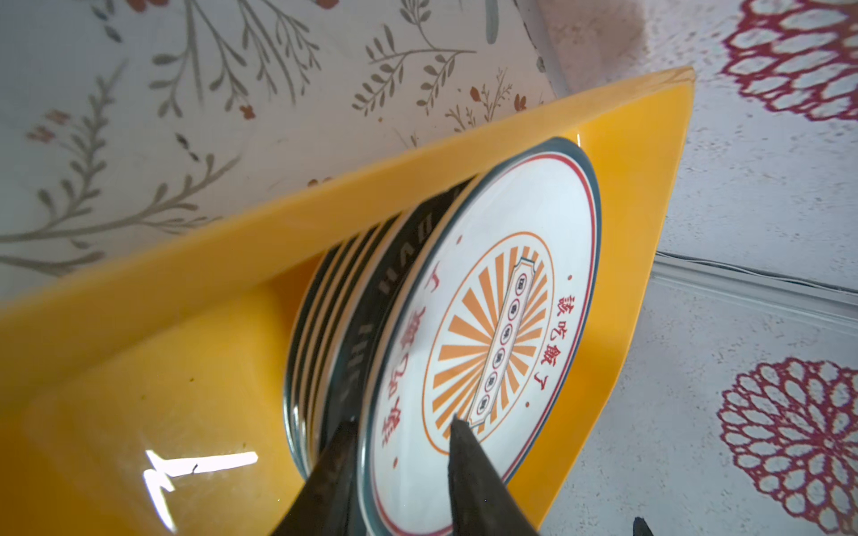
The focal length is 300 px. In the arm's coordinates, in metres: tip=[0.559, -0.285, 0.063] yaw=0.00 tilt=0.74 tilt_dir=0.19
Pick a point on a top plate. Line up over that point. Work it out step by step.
Top plate: pixel (478, 347)
Going straight down, the gripper lands at: (381, 419)
Gap right in the picture ~ 0.057 m
Gap up in the picture ~ 0.001 m
Picture right, in the arm's axes = (cos(yaw), sin(yaw)) = (cos(0.00), sin(0.00)) = (1.000, 0.000)
Picture up, in the arm's axes = (-sin(yaw), cos(yaw)) = (0.000, 1.000)
Move = gap right * picture right + gap up * picture up = 0.057 * (1.000, 0.000) + 0.001 * (0.000, 1.000) = (0.057, 0.001) m
New position = tip + move = (0.559, -0.285) + (0.057, 0.001) = (0.616, -0.284) m
Length of the move = sqrt(0.057**2 + 0.001**2) = 0.057 m
Lined up before moving (within 0.02 m)? 0.057 >= 0.02, so no
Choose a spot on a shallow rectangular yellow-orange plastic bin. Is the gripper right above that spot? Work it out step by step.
Shallow rectangular yellow-orange plastic bin: pixel (144, 360)
Going straight down, the gripper lands at: (381, 419)
Gap right in the picture ~ -0.054 m
Gap up in the picture ~ 0.025 m
Picture right, in the arm's axes = (cos(yaw), sin(yaw)) = (cos(0.00), sin(0.00)) = (1.000, 0.000)
Picture up, in the arm's axes = (-sin(yaw), cos(yaw)) = (0.000, 1.000)
Move = gap right * picture right + gap up * picture up = -0.054 * (1.000, 0.000) + 0.025 * (0.000, 1.000) = (-0.054, 0.025) m
New position = tip + move = (0.559, -0.285) + (-0.054, 0.025) = (0.505, -0.260) m
Length of the move = sqrt((-0.054)**2 + 0.025**2) = 0.060 m
Lined up (within 0.02 m)? 0.060 >= 0.02, so no
